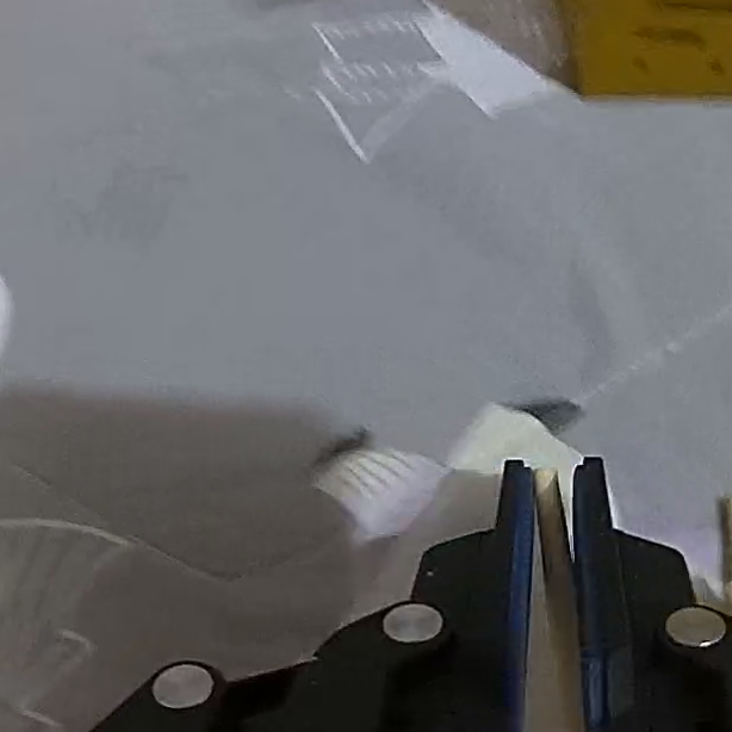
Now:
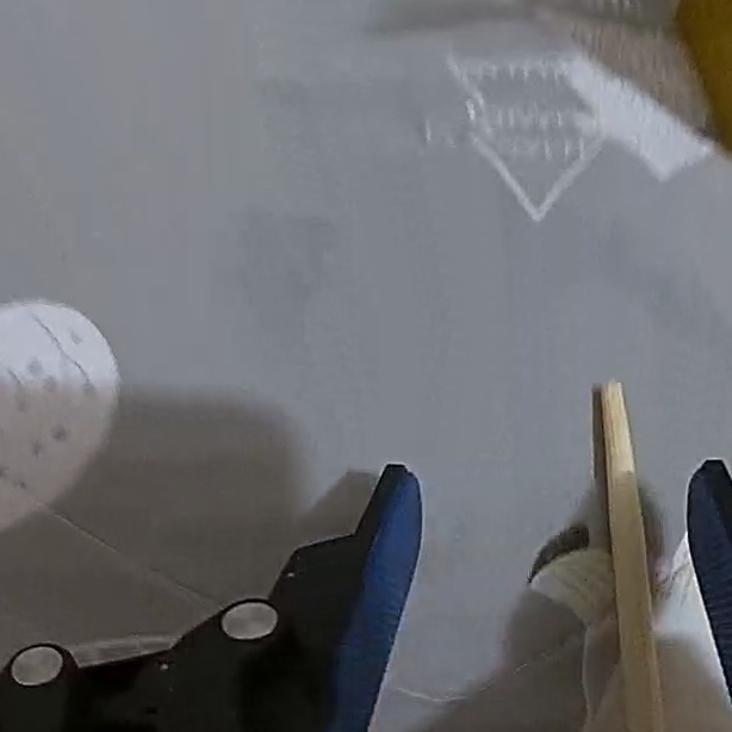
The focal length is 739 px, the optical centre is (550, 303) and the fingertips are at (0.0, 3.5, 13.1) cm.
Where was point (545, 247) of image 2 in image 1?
[366, 183]
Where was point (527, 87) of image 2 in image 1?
[381, 44]
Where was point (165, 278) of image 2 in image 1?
[51, 227]
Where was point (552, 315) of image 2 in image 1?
[363, 244]
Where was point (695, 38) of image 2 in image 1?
out of view
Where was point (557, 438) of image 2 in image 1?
[351, 352]
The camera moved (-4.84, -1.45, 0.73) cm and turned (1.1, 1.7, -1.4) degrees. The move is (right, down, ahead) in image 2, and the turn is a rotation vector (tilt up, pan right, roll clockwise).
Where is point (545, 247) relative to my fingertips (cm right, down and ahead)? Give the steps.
In image 1: (366, 183)
Lens distortion: small
Corrected for the turn = (366, 183) rotated by (-1.1, -1.7, 1.4) degrees = (346, 192)
Parallax in x = 346 − 545 = -199 px
Pixels from centre = 346 − 550 = -204 px
Depth = (focal length × move right − pixels from centre × move ahead) / parallax = (739 × (-4.84) − (-204) × 0.73) / (-199) = (-3576.76 − (-148.92)) / (-199) = -3427.84 / (-199) = 17.2 cm
Right of the camera = (x − centre x) × depth / focal length = (545 − 550) × 17.2 / 739 = -0.1 cm
Down from the camera = (y − centre y) × depth / focal length = (247 − 303) × 17.2 / 739 = -1.3 cm
From the fingertips = (right, down, depth) − fingertips = (-0.1, -1.3, 17.2) − (0.0, 3.5, 13.1) = (-0.1, -4.8, 4.1) cm
Would the fingertips close on that exact spot? no
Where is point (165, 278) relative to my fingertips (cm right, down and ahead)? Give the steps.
In image 1: (51, 227)
Lens distortion: too large to triangulate
Depth by eye ≈ 15.2 cm
Right of the camera ≈ -8.8 cm
Down from the camera ≈ -0.6 cm
From the fingertips = (right, down, depth) − fingertips = (-8.8, -0.6, 15.2) − (0.0, 3.5, 13.1) = (-8.8, -4.1, 2.1) cm
Would the fingertips close on that exact spot? no
